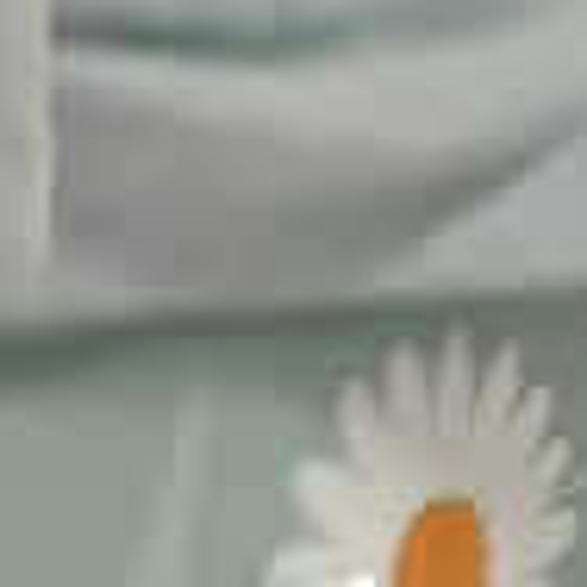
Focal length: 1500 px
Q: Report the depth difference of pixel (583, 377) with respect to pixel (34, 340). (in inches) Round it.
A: Around 5 in
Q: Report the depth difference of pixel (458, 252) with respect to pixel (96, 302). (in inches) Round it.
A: Around 3 in
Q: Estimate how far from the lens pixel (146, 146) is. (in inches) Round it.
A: Around 12 in
